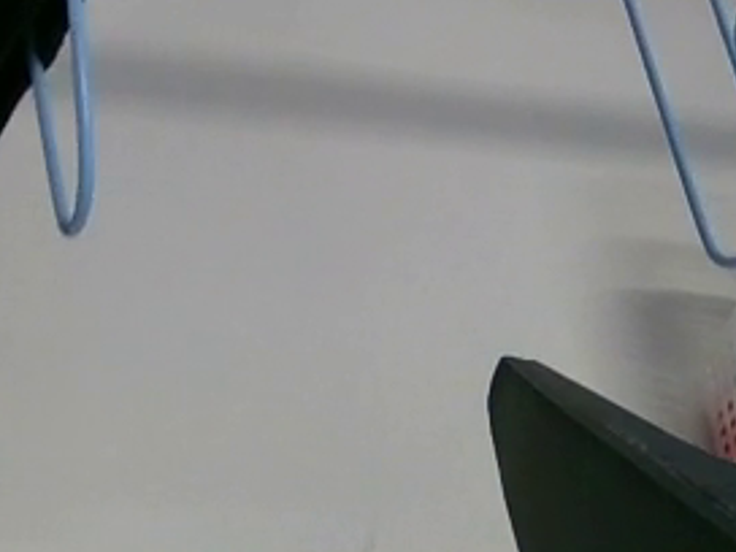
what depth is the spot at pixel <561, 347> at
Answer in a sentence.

The distance from the camera to the spot at pixel <561, 347> is 68.3cm.

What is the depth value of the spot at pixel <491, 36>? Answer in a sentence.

Looking through the camera, the spot at pixel <491, 36> is about 81.0cm away.

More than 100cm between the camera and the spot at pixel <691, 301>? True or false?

False.

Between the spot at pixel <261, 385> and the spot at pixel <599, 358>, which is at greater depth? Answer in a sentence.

Given the spot at pixel <261, 385> and the spot at pixel <599, 358>, the farther one from the lens is the spot at pixel <599, 358>.

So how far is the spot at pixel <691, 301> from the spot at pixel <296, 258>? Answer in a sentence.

The estimated distance from the spot at pixel <296, 258> to the spot at pixel <691, 301> is 28.0cm.

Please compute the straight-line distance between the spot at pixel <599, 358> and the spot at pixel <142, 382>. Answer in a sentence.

Measured in 3D, the distance from the spot at pixel <599, 358> to the spot at pixel <142, 382> is 29.2cm.

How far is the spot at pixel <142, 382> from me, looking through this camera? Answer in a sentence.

The range from the camera to the spot at pixel <142, 382> is 55.6cm.

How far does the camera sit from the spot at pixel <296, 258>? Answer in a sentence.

The distance from the camera to the spot at pixel <296, 258> is 63.7cm.

